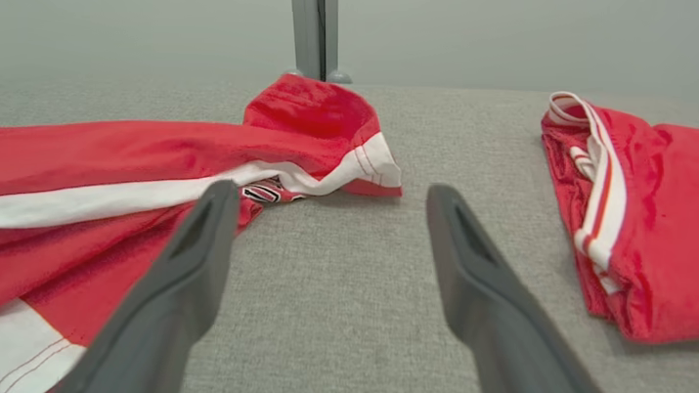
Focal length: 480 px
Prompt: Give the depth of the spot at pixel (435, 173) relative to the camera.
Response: 30.4 cm

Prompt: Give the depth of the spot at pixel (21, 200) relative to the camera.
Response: 21.8 cm

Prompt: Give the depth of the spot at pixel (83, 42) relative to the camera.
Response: 73.1 cm

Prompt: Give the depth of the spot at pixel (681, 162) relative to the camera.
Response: 27.8 cm

